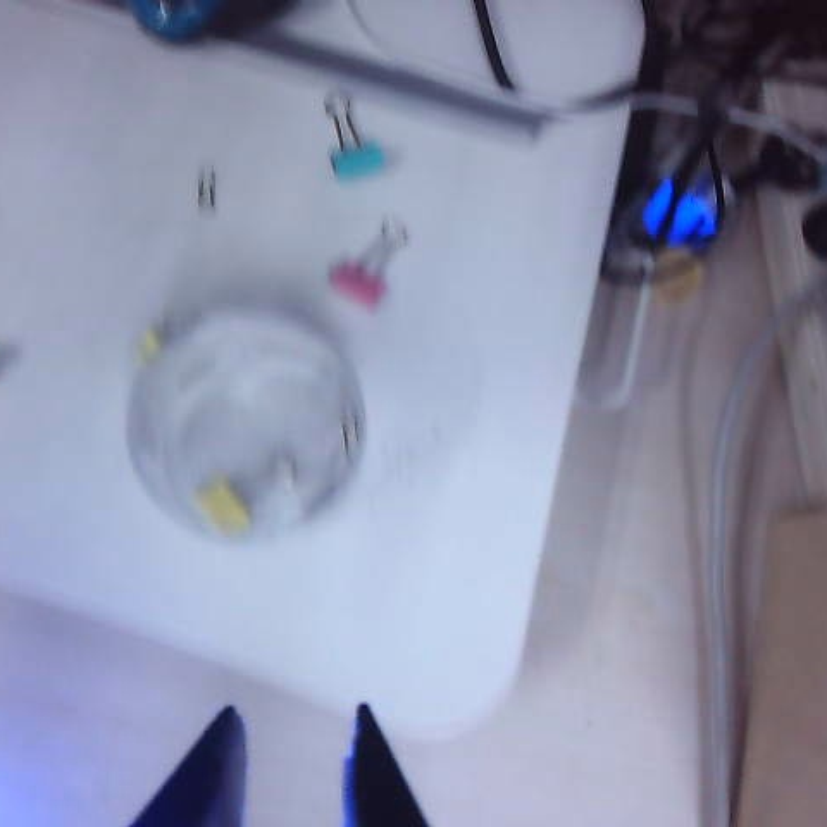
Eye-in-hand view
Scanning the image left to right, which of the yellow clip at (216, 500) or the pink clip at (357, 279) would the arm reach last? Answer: the pink clip
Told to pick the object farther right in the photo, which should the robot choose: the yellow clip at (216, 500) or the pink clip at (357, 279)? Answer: the pink clip
